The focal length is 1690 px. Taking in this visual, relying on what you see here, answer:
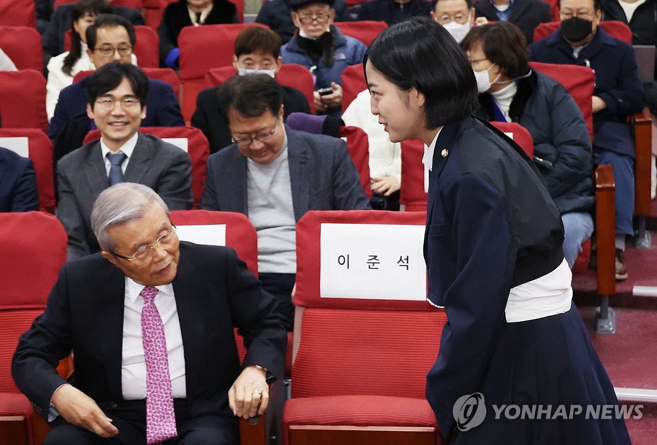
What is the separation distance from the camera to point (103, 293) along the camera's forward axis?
4066mm

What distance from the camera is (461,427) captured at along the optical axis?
2.95m

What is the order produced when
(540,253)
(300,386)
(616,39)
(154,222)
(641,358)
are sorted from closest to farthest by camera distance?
1. (540,253)
2. (154,222)
3. (300,386)
4. (641,358)
5. (616,39)

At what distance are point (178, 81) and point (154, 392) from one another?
454cm

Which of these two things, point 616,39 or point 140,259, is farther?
point 616,39

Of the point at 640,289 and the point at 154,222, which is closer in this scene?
the point at 154,222

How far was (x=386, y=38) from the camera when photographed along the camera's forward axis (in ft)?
9.19

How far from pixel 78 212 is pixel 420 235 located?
1.69 meters

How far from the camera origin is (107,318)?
159 inches

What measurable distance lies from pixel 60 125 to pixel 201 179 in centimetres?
112

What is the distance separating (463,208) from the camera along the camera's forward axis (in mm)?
2678

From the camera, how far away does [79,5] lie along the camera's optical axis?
8.85 m

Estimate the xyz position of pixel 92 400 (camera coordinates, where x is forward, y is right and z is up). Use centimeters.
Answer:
(385, -54, -41)

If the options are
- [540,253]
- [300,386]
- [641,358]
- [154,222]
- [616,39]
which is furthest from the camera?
[616,39]

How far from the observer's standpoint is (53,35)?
33.1 feet

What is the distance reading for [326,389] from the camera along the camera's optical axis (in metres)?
4.46

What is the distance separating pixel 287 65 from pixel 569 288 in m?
4.72

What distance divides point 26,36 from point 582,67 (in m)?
3.40

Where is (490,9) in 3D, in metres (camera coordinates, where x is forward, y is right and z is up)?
(9.43, 0.90, 1.19)

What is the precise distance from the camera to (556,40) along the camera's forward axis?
7.92 m

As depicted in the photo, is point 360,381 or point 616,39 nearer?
point 360,381

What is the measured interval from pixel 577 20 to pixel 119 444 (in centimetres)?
433

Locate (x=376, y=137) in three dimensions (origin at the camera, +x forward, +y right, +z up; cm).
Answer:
(691, 20, 35)
